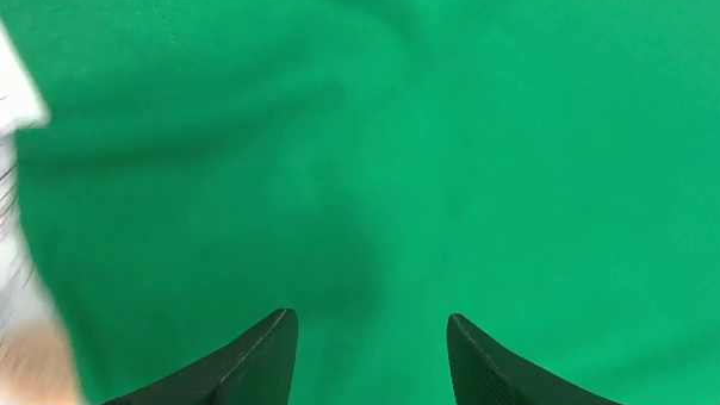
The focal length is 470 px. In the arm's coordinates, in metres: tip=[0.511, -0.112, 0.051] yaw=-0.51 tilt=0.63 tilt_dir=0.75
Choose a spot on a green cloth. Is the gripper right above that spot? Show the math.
Green cloth: pixel (526, 154)
Going straight down, the gripper lands at: (349, 289)
Offset right in the image ≈ 0.068 m
Offset up in the image ≈ 0.051 m
Image right, in the arm's axes = (cos(yaw), sin(yaw)) = (cos(-0.51), sin(-0.51)) = (0.873, -0.488)
Image up, in the arm's axes = (-sin(yaw), cos(yaw)) = (0.488, 0.873)
Move = offset right · image right + offset up · image up = 0.068 · (0.873, -0.488) + 0.051 · (0.488, 0.873) = (0.084, 0.011) m
New position = tip + move = (0.511, -0.112) + (0.084, 0.011) = (0.595, -0.101) m
Length of the move = √(0.084² + 0.011²) = 0.085 m
Lined up (within 0.02 m)? 0.085 ≥ 0.02, so no
